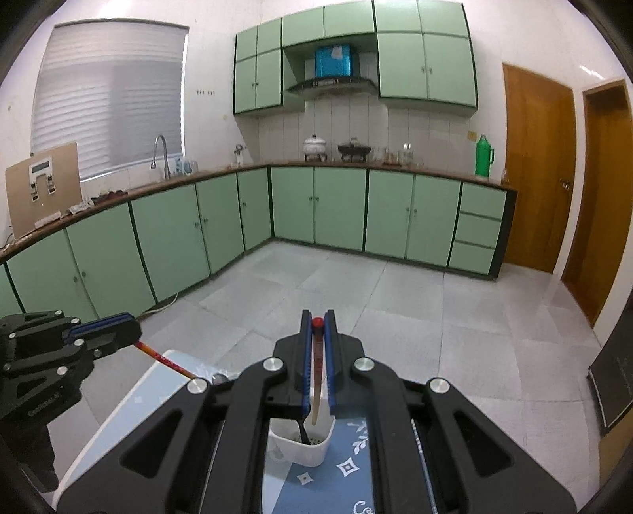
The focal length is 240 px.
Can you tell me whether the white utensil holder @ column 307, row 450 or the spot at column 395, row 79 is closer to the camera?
The white utensil holder @ column 307, row 450.
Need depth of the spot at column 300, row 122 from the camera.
Approximately 2.38 m.
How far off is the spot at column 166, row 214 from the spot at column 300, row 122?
Approximately 1.80 m.
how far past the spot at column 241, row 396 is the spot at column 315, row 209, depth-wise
Approximately 2.07 m.
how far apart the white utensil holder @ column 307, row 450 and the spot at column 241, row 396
Approximately 0.23 m.
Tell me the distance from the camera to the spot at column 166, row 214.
Approximately 1.30 m.
